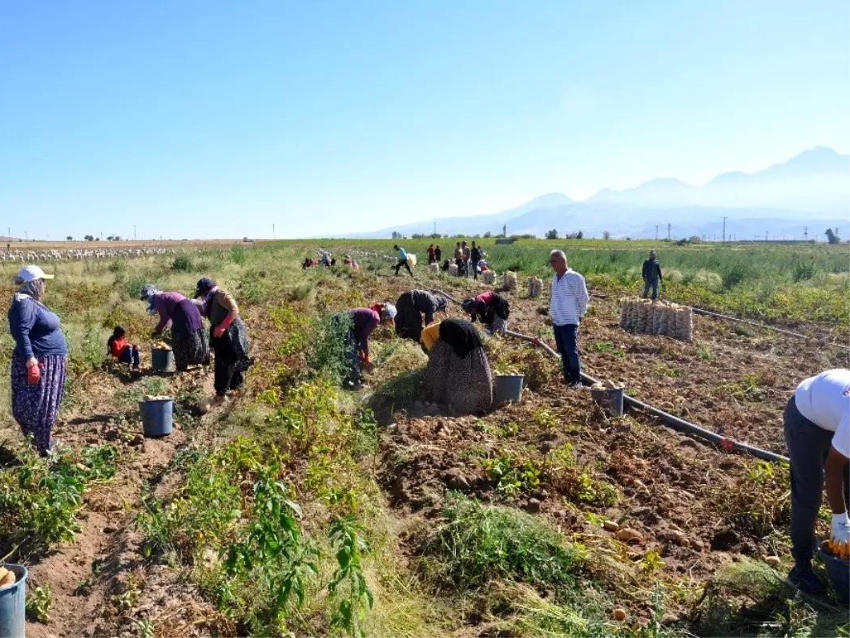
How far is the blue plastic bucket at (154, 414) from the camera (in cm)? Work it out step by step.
Opposite edges: (156, 396), (156, 437)
Actual span ≈ 34.8 cm
Apparent span = 437 - 396 = 41 px
Focal length ≈ 640 px
Depth = focal length · actual span / apparent span = 640 · 34.8 / 41 = 543.2 cm
